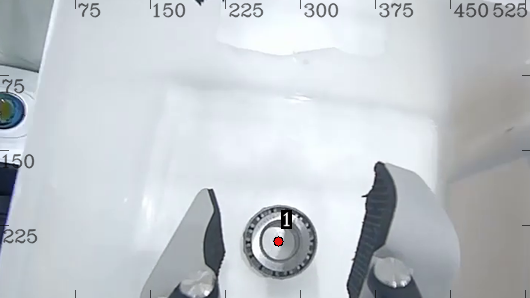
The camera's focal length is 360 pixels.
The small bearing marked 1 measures 3.7cm across.
